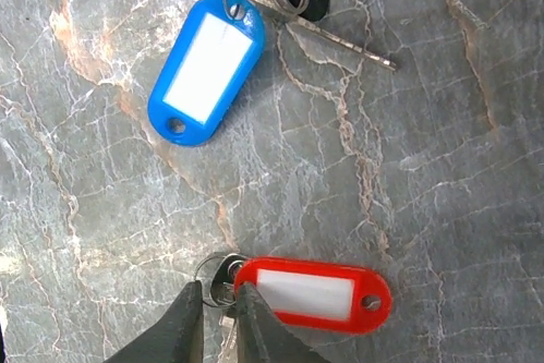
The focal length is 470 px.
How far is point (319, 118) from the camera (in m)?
0.143
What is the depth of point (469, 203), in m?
0.139
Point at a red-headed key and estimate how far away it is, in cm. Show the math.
Position in the image: (330, 297)
Edge pixels: (308, 326), (317, 262)
Size in the image = √((317 − 308)² + (326 − 262)²) = 65 px
True size ≈ 2.0 cm
Distance = focal length × true size / size in the image = 470 × 2.0 / 65 = 14.5 cm
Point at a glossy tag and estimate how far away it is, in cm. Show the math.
Position in the image: (218, 46)
Edge pixels: (172, 51), (241, 86)
Size in the image = √((241 − 172)² + (86 − 51)²) = 77 px
True size ≈ 2.2 cm
Distance = focal length × true size / size in the image = 470 × 2.2 / 77 = 13.4 cm
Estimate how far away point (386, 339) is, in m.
0.152
